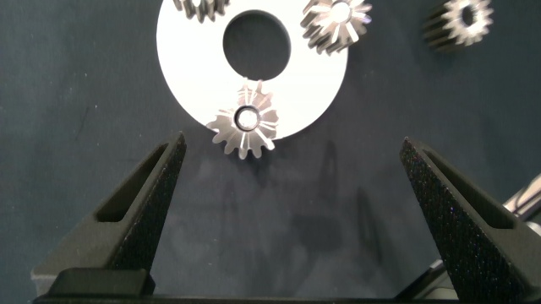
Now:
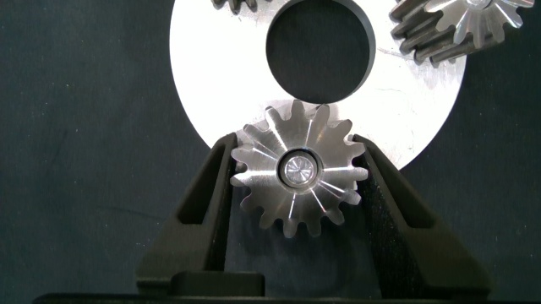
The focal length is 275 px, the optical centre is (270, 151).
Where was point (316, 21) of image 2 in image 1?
[254, 27]
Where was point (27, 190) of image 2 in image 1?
[61, 152]
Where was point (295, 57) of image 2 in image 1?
[243, 50]
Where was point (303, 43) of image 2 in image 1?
[247, 41]
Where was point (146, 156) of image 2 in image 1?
[148, 121]
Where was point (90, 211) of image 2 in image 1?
[109, 163]
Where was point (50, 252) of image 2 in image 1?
[82, 194]
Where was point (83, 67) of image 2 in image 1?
[96, 62]
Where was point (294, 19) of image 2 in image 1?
[240, 25]
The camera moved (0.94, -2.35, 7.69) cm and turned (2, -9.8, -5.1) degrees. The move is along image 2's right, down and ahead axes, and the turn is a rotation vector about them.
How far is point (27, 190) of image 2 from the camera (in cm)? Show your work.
Same point in image 1: (61, 152)
Lens distortion: small
Without the rotation = (61, 152) rotated by (-2, 9.8, 5.1) degrees = (127, 146)
Disparity in x = 127 − 27 = 100 px
Pixels from centre = 127 − 270 = -143 px
Depth = (focal length × move right − pixels from centre × move ahead) / disparity = (275 × 0.94 − (-143) × 7.69) / 100 = (258.5 − (-1099.67)) / 100 = 1358.17 / 100 = 13.6 cm
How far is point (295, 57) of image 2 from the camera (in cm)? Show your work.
Same point in image 1: (243, 50)
Lens distortion: small
Without the rotation = (243, 50) rotated by (-2, 9.8, 5.1) degrees = (299, 61)
Disparity in x = 299 − 295 = 4 px, too small to triangulate
Estimated depth ≈ 13.3 cm
